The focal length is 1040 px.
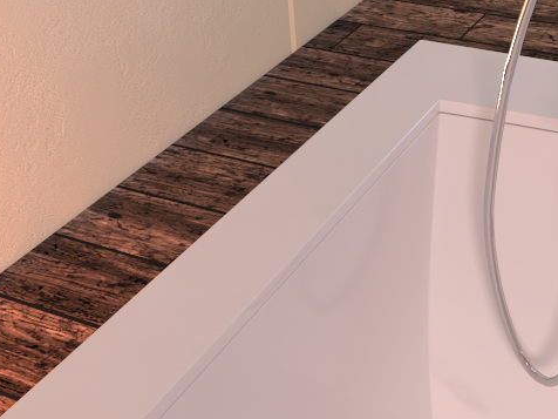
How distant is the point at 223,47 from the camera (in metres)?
2.56

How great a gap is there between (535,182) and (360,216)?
0.74 feet

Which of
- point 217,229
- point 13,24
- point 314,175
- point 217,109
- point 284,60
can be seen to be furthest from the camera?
point 284,60

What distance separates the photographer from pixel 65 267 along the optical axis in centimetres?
207

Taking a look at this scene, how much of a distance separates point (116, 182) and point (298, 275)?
1475 millimetres

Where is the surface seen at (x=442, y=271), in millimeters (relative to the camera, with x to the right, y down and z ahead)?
(189, 72, 1192)

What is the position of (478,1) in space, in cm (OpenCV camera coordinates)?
(61, -63, 312)

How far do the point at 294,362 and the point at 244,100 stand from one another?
176 cm

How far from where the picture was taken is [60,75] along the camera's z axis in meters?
2.06

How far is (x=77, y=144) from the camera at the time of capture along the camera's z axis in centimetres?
216

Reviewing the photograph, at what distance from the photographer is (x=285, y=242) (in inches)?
35.3

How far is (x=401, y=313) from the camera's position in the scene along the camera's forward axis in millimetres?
1147

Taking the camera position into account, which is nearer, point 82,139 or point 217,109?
point 82,139

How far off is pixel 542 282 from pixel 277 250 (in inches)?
15.2

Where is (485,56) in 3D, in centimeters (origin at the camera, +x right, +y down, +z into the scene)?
(24, -18, 119)

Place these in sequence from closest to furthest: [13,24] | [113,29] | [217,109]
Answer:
[13,24] < [113,29] < [217,109]

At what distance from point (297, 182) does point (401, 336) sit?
0.90 ft

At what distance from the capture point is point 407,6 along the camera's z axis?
3.12 meters

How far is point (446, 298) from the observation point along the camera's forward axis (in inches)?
47.4

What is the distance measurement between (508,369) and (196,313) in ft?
1.65

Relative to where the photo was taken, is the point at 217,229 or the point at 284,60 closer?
the point at 217,229

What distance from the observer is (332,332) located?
99 cm
